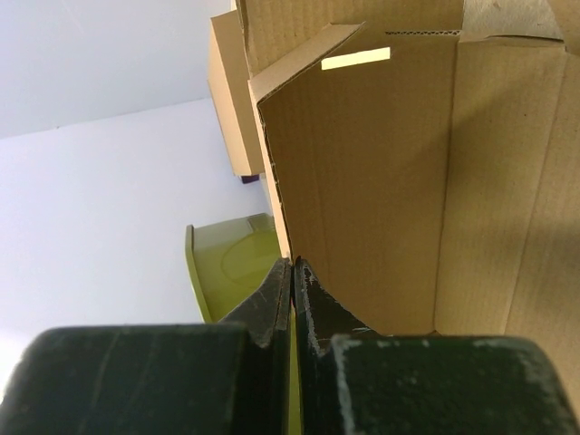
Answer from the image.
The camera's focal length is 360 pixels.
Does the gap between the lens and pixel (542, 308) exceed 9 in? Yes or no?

No.

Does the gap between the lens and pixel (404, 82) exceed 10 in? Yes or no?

No.

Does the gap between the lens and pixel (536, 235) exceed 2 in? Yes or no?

Yes.

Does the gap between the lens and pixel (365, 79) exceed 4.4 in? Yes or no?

Yes.

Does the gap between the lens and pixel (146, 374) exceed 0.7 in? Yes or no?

Yes.

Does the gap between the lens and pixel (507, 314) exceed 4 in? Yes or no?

Yes.

